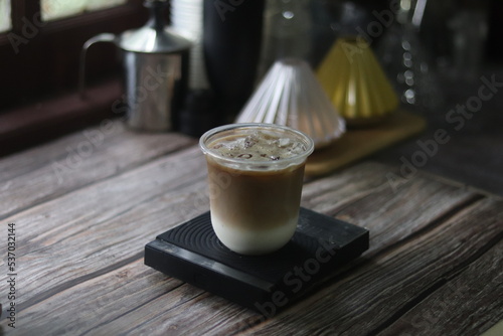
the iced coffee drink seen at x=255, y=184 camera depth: 0.98 metres
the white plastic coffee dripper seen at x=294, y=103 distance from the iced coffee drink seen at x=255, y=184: 0.30 metres
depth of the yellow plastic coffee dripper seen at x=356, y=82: 1.36 metres
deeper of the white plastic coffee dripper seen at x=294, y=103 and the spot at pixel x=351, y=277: the white plastic coffee dripper seen at x=294, y=103
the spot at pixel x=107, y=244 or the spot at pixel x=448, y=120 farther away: the spot at pixel x=448, y=120
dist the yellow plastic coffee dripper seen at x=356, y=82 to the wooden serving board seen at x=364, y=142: 0.08 metres
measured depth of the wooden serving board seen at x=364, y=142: 1.33 metres
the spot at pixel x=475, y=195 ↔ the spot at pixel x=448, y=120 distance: 0.32 metres
